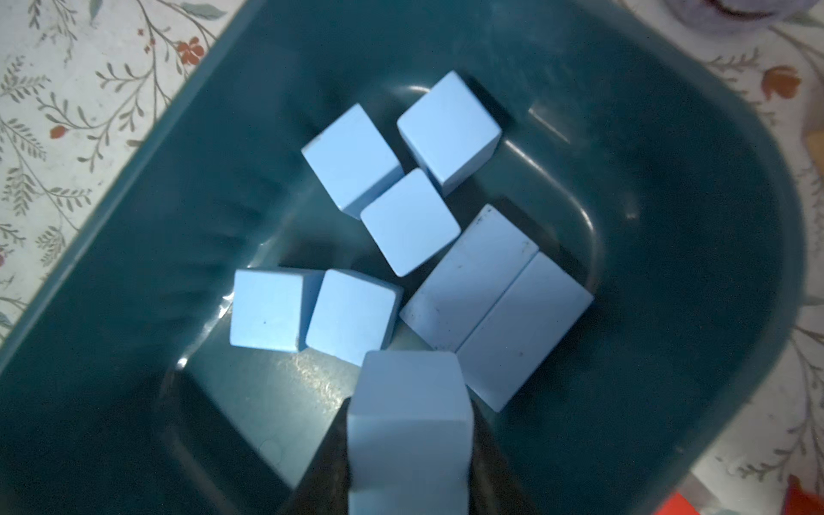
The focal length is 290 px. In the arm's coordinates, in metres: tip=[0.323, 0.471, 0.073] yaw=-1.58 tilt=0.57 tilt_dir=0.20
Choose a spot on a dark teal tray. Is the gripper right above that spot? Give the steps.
Dark teal tray: pixel (668, 134)
Going straight down, the gripper lands at: (410, 416)
Error right in the image ≈ 0.077 m
Error up in the image ≈ 0.084 m
Image right, in the arm's axes = (cos(yaw), sin(yaw)) = (cos(-1.58), sin(-1.58)) = (-0.009, -1.000)
Image up, in the arm's axes = (-sin(yaw), cos(yaw)) = (1.000, -0.009)
Move = error right × image right + error up × image up = 0.077 × (-0.009, -1.000) + 0.084 × (1.000, -0.009) = (0.083, -0.078) m
Goal = tip + move = (0.323, 0.471) + (0.083, -0.078) = (0.406, 0.393) m
Distance to move = √(0.083² + (-0.078)²) = 0.114 m
Lined up (within 0.02 m)? 0.114 ≥ 0.02, so no
